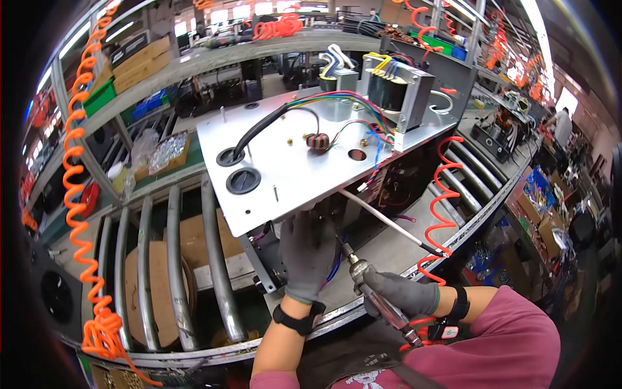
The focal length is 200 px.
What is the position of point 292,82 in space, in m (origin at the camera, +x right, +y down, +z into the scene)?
(-0.180, -0.674, 1.062)

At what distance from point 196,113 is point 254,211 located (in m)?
1.150

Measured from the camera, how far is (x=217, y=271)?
43.7cm

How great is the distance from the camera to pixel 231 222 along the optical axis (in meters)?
0.177

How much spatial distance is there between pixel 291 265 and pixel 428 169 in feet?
1.671

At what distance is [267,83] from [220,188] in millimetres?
1211

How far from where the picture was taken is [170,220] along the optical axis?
51.1 cm

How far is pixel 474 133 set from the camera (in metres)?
0.866

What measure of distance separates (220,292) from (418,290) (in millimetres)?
431

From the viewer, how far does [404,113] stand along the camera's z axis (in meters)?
0.278

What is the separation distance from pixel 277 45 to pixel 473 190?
0.964 m

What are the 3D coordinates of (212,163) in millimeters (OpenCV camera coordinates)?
(-145, -40, 233)

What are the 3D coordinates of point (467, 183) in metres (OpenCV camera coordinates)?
(0.684, -0.052, 0.759)

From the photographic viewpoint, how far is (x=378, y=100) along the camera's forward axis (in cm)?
29.6

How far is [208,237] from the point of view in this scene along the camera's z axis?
1.591 ft

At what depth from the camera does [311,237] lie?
0.947 feet

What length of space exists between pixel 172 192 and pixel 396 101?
0.762 m

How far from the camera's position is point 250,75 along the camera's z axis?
0.926 metres
